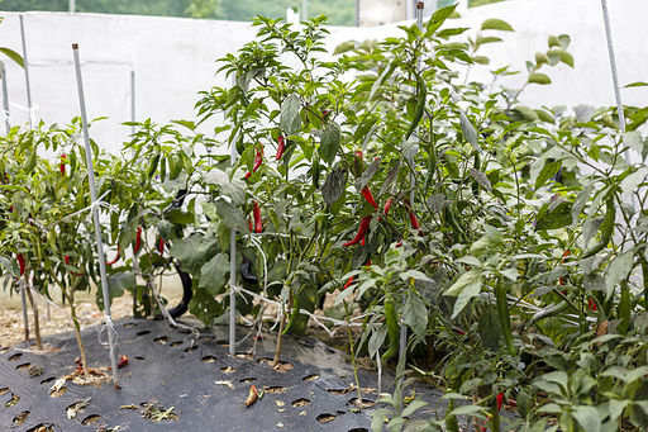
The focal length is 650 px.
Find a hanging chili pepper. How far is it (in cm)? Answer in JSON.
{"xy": [391, 326], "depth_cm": 115.4}
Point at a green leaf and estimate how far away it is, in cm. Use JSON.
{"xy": [415, 314], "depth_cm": 113.8}
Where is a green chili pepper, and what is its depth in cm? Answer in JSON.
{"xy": [504, 316], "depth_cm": 111.8}
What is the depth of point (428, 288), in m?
1.203
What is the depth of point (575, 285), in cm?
123.4
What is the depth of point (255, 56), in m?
1.533
